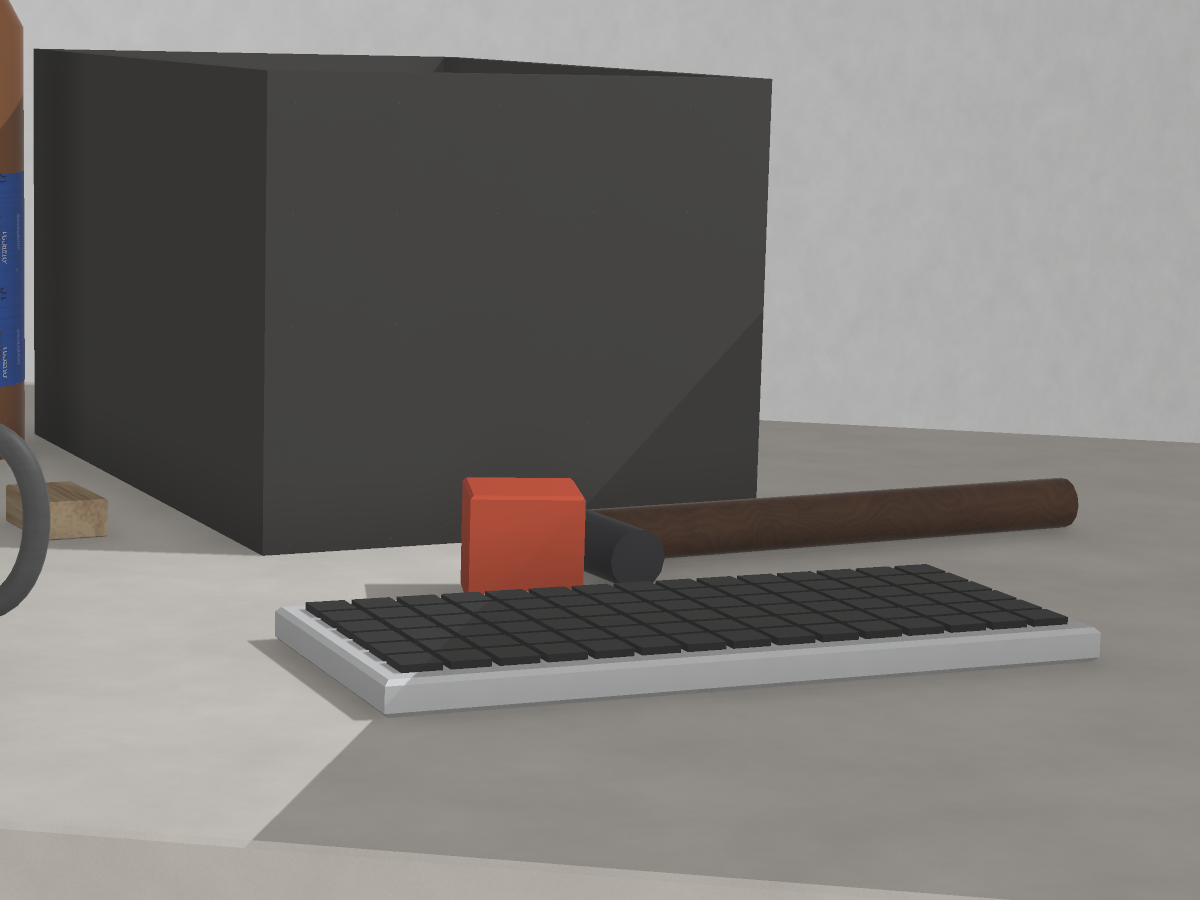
What is the Euclidean distance between the block near x=66, y=511 and the keyboard near x=672, y=637? [m]
0.37 metres
what is distance between the hammer near x=815, y=522 and the cube near x=521, y=534
[m]
0.20 metres
which of the hammer near x=815, y=522 and the surface at x=803, y=824 does the camera see from farther away
The hammer near x=815, y=522
